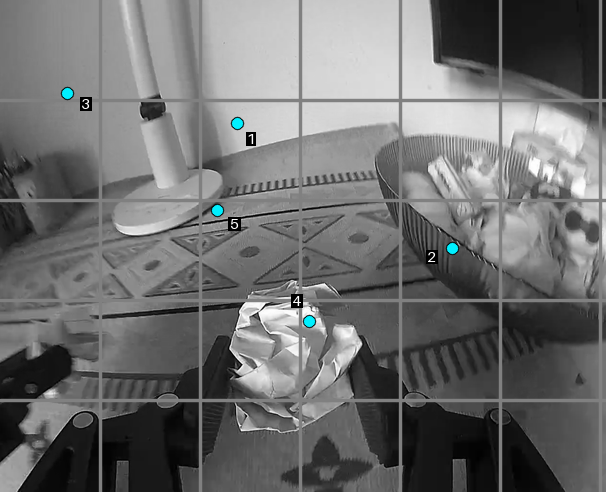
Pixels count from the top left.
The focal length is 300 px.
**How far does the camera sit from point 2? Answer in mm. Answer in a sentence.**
The distance from the camera to point 2 comes out to 129 mm.

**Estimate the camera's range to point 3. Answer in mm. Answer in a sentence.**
From the lens, point 3 is about 326 mm away.

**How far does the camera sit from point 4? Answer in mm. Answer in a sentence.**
The z-distance from the camera to point 4 is 96 mm.

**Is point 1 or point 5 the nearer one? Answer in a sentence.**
Of the two, point 1 and point 5, the one nearest the camera is point 5.

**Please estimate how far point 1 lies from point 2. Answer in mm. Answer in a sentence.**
Taking depth into account, point 1 and point 2 are 370 mm apart.

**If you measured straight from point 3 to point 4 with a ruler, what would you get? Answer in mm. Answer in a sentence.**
Going straight from point 3 to point 4 covers 531 mm.

